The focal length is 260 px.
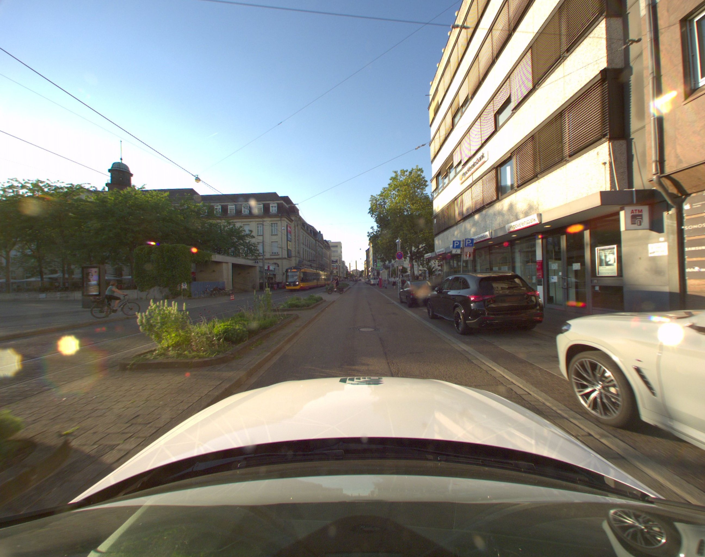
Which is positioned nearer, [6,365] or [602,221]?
[6,365]

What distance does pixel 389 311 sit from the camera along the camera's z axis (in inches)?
498

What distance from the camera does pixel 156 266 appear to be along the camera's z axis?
78.4ft

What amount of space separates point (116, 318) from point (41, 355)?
259 inches

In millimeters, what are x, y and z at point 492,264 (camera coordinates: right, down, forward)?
(8629, -801, 16778)

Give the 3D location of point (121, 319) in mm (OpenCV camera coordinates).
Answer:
(-10272, 1857, 11506)

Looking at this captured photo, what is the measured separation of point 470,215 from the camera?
1622 centimetres

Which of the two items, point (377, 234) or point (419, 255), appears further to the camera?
point (419, 255)

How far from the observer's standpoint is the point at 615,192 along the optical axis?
6546 mm

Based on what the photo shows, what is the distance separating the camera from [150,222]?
2783cm

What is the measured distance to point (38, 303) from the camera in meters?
22.8

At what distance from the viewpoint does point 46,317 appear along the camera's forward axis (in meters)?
13.6

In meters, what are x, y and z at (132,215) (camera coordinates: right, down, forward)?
(-24.48, -6.55, 28.64)

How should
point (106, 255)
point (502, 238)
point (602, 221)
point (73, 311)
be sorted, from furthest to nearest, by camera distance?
point (106, 255)
point (73, 311)
point (502, 238)
point (602, 221)

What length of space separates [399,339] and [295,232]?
216 ft

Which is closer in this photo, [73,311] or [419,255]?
[73,311]

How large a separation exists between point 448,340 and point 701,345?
469 centimetres

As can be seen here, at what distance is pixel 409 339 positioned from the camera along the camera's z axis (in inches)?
263

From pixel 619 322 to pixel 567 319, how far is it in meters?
0.67

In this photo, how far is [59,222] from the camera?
2876 cm

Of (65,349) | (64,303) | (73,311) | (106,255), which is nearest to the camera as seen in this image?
(65,349)

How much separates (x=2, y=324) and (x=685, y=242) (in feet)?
77.8

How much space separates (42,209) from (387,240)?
1442 inches
